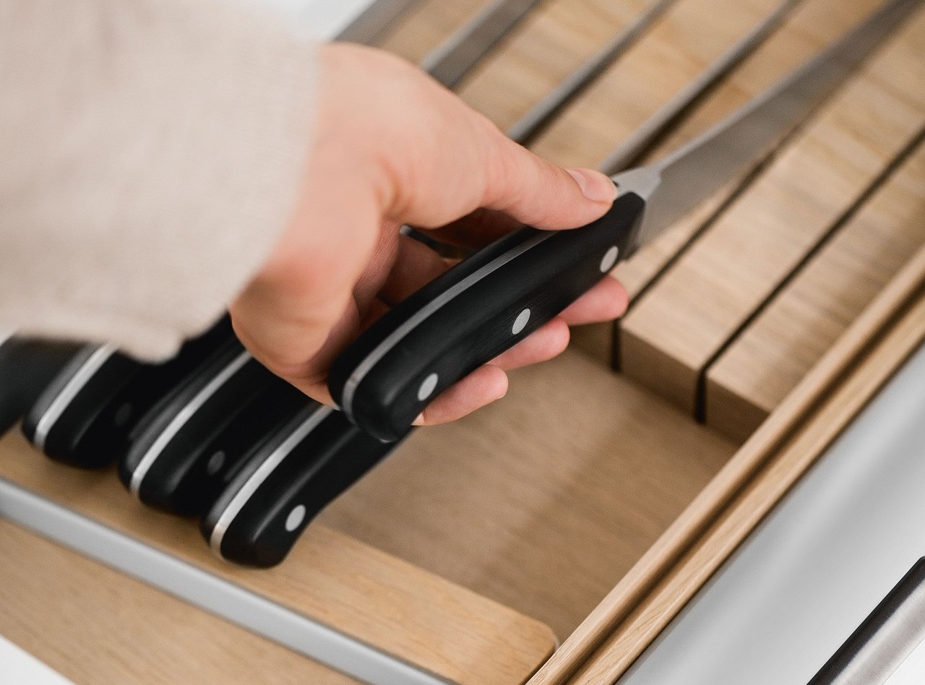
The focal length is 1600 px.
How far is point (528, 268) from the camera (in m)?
0.51
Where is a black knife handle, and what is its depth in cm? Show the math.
Pixel: (475, 317)
Edges: (341, 406), (644, 204)
Size in pixels = √((644 - 341)² + (406 - 204)²) = 364 px
Physical size ≈ 11.5 cm
Distance from the camera = focal length × physical size / size in pixels = 1600 × 11.5 / 364 = 50.5 cm
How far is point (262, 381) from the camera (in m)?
0.55
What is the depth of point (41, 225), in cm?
40.9
